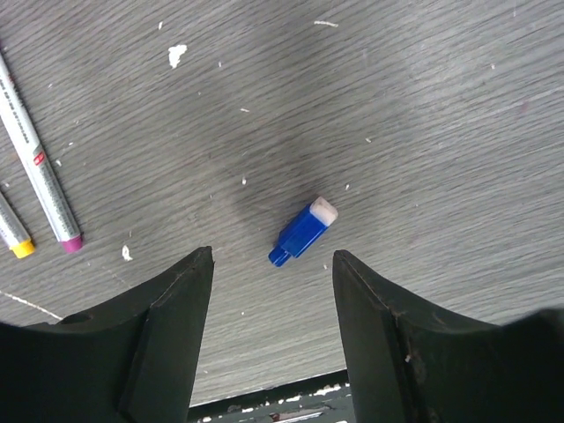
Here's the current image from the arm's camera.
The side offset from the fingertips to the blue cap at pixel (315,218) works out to 2.0 cm right.
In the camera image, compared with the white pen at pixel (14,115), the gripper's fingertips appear lower.
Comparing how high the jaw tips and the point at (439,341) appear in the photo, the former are higher.
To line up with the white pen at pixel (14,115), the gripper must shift left.
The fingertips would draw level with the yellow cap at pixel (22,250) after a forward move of 2.2 cm.
